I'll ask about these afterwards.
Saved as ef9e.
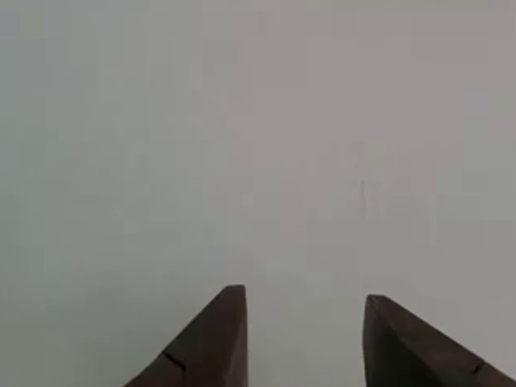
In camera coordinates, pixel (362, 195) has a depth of 21.1 cm.
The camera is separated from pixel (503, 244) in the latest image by 23.0 cm.
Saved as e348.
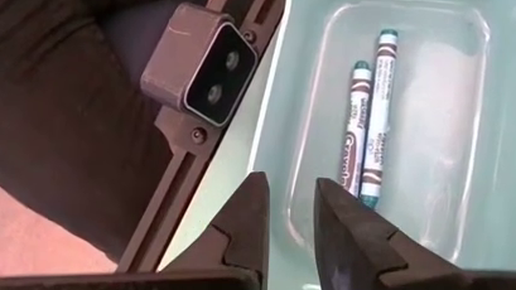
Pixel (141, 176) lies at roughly 49.9 cm from the camera.
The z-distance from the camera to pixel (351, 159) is 19.3 cm.
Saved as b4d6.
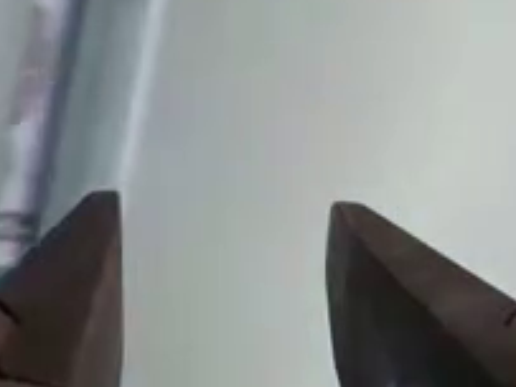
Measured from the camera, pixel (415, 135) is 23.2 cm away.
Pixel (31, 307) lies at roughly 7.4 cm from the camera.
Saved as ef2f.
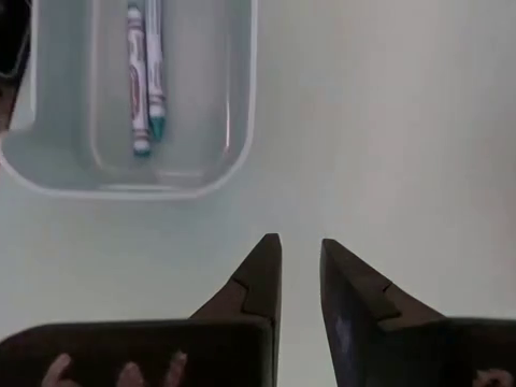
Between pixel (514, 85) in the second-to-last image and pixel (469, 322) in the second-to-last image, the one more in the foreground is pixel (469, 322) in the second-to-last image.
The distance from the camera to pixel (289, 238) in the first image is 20.2 cm.
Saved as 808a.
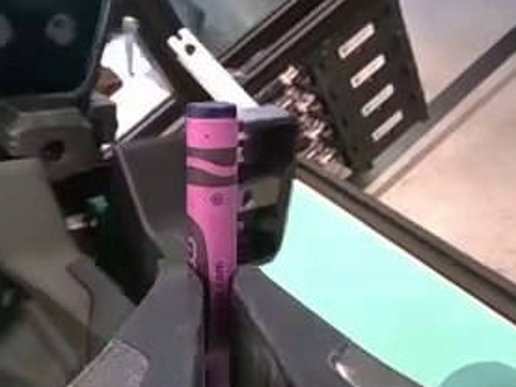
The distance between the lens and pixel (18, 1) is 14.0 cm.
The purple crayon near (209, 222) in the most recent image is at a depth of 9.8 cm.
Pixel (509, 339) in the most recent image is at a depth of 39.0 cm.
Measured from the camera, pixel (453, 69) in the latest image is 182.5 cm away.
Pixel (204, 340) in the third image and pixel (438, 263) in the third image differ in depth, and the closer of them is pixel (438, 263) in the third image.
